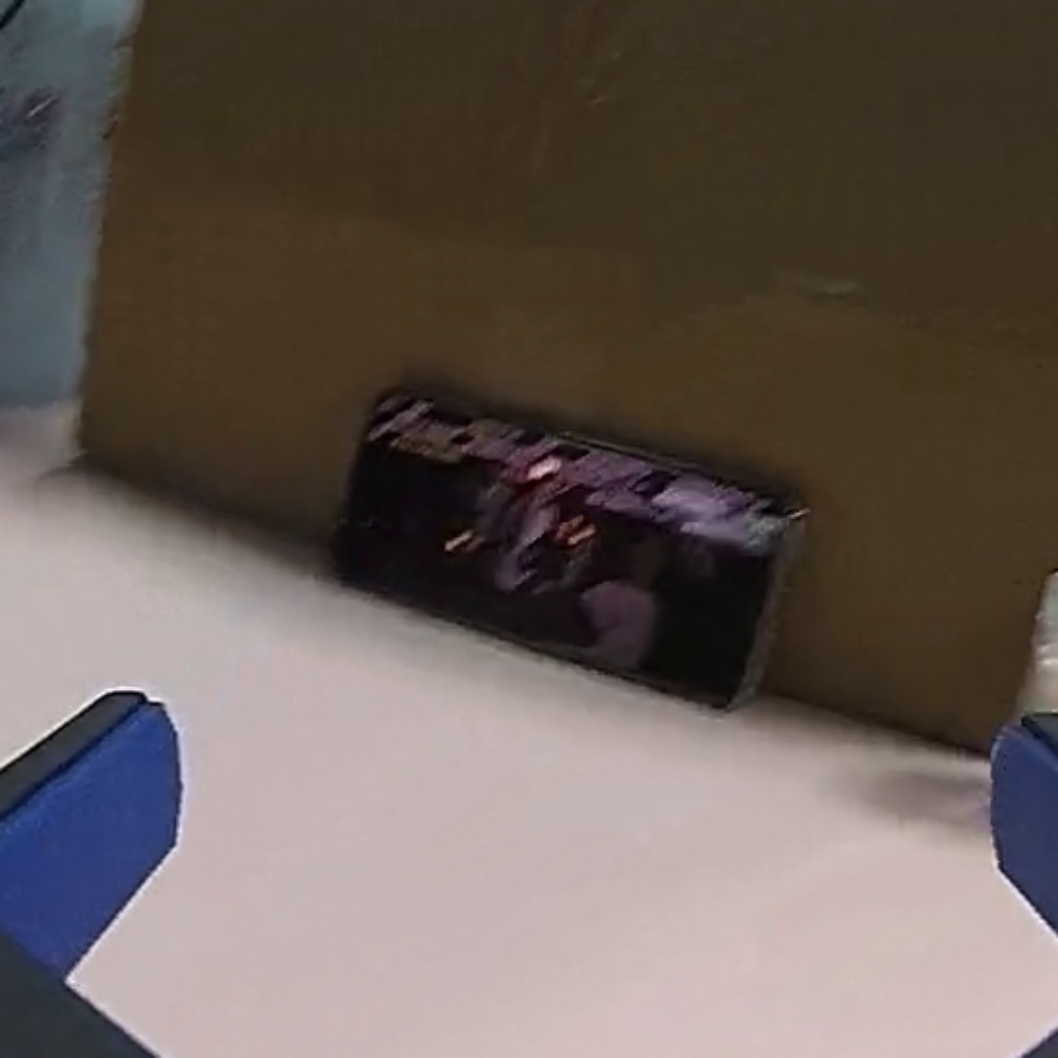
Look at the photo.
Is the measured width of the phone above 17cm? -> no
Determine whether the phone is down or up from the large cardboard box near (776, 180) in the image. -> down
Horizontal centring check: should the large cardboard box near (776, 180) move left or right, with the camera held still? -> left
